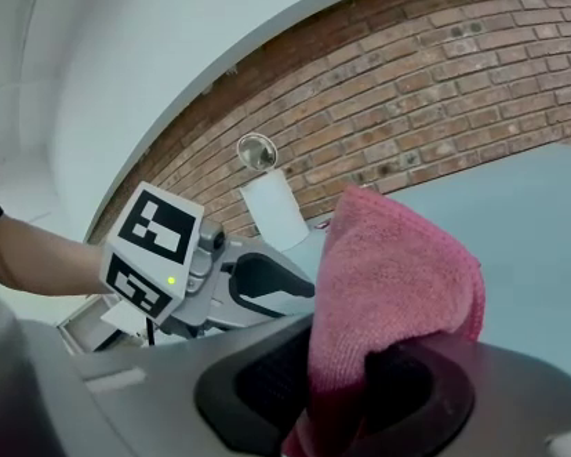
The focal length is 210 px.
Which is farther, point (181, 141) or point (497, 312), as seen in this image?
point (181, 141)

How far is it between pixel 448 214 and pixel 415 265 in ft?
1.205

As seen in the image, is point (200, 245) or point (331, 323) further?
point (200, 245)

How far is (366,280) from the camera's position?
84 mm

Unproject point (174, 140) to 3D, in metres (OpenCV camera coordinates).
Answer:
(-0.574, -0.425, 0.991)

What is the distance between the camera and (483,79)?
0.343 meters

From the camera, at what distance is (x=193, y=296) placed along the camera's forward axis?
17.0 cm

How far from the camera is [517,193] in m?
0.242

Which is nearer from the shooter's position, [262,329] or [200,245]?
[262,329]

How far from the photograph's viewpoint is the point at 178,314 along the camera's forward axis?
0.517ft

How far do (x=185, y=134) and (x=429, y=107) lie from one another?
102.6 cm

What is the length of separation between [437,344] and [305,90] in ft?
2.488

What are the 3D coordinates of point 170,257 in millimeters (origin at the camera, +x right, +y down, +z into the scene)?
(-85, 21, 152)

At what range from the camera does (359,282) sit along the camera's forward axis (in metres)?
0.085

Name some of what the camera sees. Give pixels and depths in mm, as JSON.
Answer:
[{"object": "pink cloth", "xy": [379, 278], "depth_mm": 80}]

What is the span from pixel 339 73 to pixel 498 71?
50.8 centimetres

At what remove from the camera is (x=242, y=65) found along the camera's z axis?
0.684m

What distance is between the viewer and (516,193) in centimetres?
24.4
